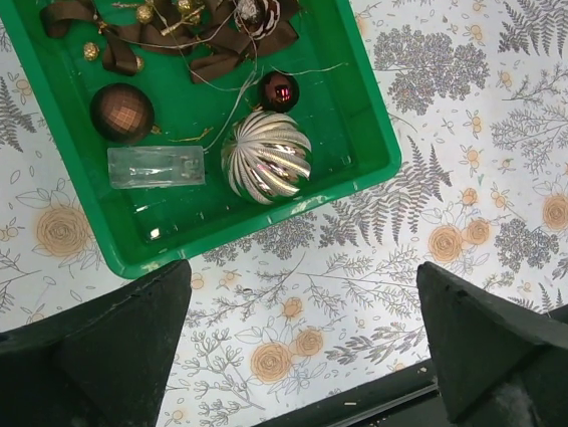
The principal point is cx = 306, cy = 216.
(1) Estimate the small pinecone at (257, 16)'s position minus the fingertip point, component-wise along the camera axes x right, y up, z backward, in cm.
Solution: (-3.9, 18.6, -17.6)
